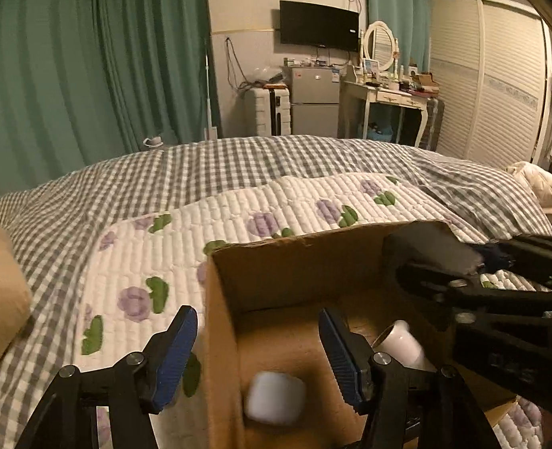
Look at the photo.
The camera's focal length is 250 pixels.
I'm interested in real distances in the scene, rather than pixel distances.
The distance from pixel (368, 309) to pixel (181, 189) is 343 mm.
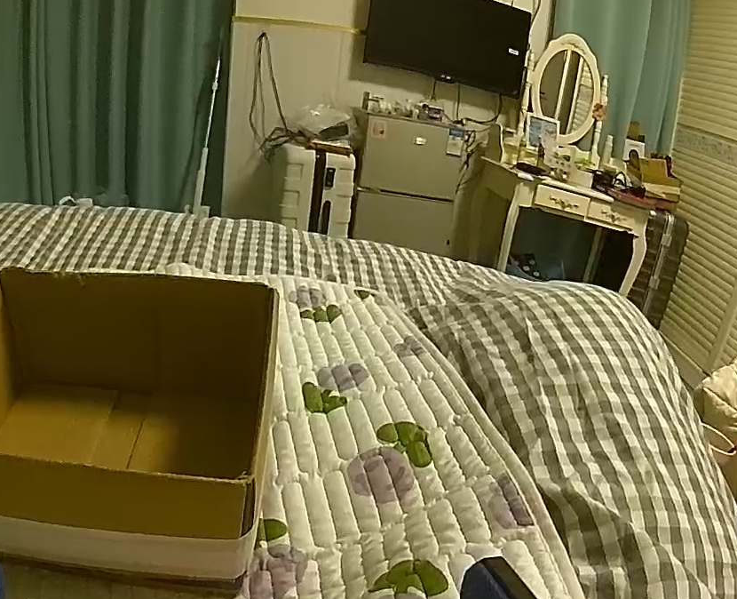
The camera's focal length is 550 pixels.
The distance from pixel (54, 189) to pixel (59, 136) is 258 mm.
